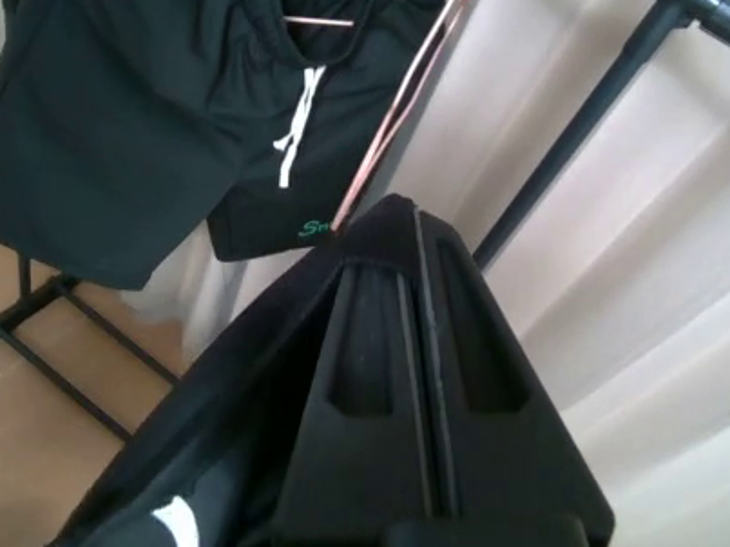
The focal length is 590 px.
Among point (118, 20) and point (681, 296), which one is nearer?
point (118, 20)

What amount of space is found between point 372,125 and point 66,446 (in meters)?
0.964

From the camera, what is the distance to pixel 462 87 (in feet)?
2.461

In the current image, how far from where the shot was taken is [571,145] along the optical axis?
0.517m

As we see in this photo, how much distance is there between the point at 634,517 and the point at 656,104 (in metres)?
0.723

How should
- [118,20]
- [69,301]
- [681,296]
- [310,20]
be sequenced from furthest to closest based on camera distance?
[69,301], [681,296], [310,20], [118,20]

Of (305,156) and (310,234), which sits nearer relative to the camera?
(305,156)

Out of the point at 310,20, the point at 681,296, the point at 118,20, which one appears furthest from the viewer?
the point at 681,296

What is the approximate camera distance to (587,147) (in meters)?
0.703

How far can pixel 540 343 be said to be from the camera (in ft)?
3.190

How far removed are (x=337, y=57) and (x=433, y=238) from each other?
54.7cm

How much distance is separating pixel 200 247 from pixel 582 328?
773 mm

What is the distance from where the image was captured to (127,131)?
0.620m

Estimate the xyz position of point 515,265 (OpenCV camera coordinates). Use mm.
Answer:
(216, -12, 855)

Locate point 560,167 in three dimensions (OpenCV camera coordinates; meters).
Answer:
(0.177, -0.096, 0.535)

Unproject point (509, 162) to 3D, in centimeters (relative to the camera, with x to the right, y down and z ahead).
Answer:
(20.3, -15.7, 82.8)

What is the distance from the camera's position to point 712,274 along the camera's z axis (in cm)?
71.9

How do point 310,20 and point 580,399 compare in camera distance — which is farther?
point 580,399

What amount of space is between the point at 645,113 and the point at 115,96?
0.580 metres

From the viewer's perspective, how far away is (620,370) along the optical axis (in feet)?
2.776

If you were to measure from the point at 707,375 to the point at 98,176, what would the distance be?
829mm

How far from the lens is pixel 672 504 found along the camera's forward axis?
0.977m

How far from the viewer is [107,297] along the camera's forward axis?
147.2cm
